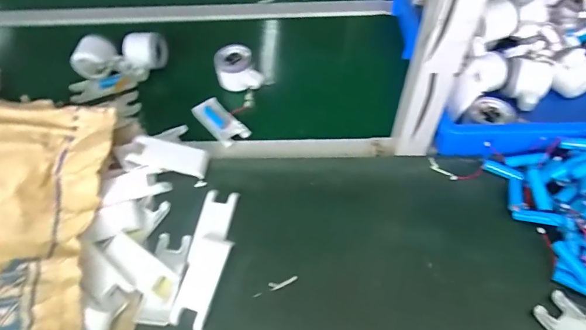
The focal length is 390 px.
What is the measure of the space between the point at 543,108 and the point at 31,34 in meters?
1.040

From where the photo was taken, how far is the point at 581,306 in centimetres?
42.1

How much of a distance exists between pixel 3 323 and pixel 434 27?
1.765 ft

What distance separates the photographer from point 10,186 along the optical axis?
455 mm

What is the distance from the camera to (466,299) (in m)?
0.451

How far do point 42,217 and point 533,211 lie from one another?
1.979 feet

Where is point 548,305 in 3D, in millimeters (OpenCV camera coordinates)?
(283, 155, 432)

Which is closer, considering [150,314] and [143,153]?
[150,314]

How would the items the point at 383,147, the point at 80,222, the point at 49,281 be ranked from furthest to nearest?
1. the point at 383,147
2. the point at 80,222
3. the point at 49,281

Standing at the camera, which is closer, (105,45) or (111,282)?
(111,282)

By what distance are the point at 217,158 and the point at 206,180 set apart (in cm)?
3.7

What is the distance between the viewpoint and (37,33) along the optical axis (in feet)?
2.938

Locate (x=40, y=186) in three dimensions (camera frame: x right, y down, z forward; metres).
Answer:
(-0.308, 0.027, 0.477)

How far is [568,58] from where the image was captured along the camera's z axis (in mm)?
557

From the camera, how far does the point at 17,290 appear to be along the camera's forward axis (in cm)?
42.9

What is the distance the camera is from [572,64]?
55.9 centimetres

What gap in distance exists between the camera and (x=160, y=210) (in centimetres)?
51.2

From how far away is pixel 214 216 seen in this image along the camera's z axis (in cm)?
50.1

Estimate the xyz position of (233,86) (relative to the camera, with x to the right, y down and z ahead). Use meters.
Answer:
(-0.097, -0.128, 0.635)

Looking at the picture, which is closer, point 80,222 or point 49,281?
point 49,281

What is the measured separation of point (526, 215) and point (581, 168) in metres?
0.083

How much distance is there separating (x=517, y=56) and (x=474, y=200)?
24.0cm

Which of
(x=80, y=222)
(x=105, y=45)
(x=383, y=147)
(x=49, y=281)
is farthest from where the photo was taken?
(x=105, y=45)
